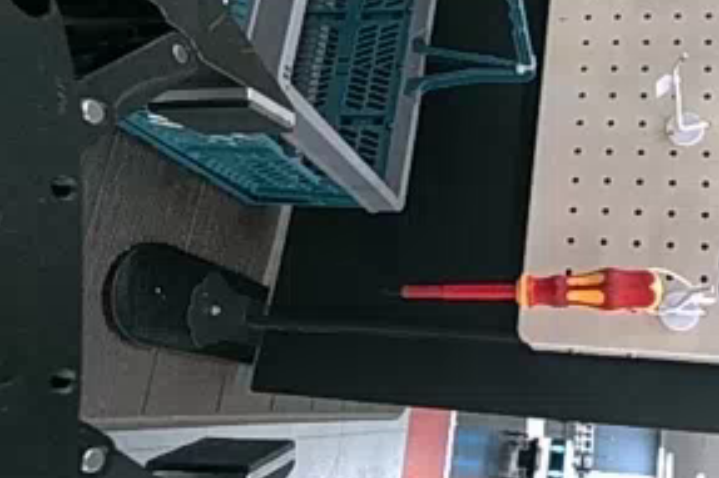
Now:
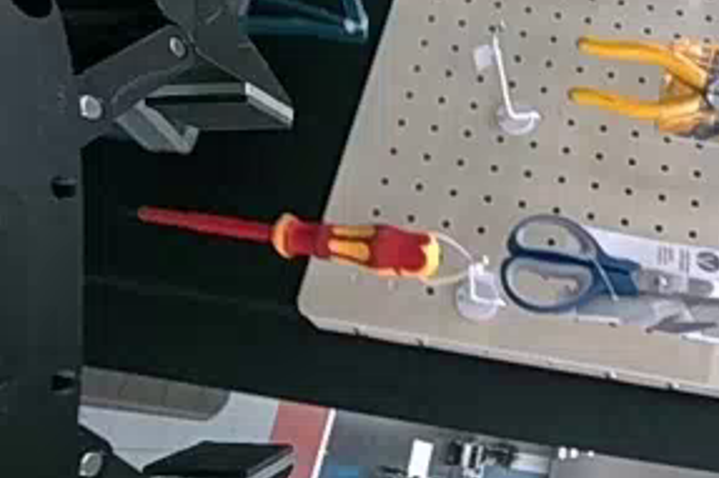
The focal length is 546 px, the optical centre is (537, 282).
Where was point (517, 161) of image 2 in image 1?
[693, 172]
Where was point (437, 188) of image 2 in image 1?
[622, 210]
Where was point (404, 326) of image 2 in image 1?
[616, 343]
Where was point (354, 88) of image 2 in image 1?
[522, 122]
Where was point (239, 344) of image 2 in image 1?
[467, 370]
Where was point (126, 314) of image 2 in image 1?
[371, 353]
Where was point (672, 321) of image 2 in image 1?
out of view
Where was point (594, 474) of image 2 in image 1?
hidden
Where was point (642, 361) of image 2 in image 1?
out of view
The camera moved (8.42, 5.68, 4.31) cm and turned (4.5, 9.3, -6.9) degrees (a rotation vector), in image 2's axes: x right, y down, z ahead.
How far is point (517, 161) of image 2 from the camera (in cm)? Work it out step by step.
In image 1: (693, 172)
Lens distortion: small
Without the rotation = (693, 172) rotated by (-4.5, -9.3, 6.9) degrees = (608, 232)
Disparity in x = 608 − 517 = 91 px
Pixels from centre = 608 − 537 = 71 px
Depth = (focal length × move right − pixels from centre × move ahead) / disparity = (546 × 8.42 − 71 × 4.31) / 91 = (4597.32 − 306.01) / 91 = 4291.31 / 91 = 47.2 cm
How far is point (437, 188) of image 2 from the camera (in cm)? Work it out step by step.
In image 1: (622, 210)
Lens distortion: small
Without the rotation = (622, 210) rotated by (-4.5, -9.3, 6.9) degrees = (538, 259)
Disparity in x = 538 − 437 = 101 px
Pixels from centre = 538 − 537 = 1 px
Depth = (focal length × move right − pixels from centre × move ahead) / disparity = (546 × 8.42 − 1 × 4.31) / 101 = (4597.32 − 4.31) / 101 = 4593.01 / 101 = 45.5 cm
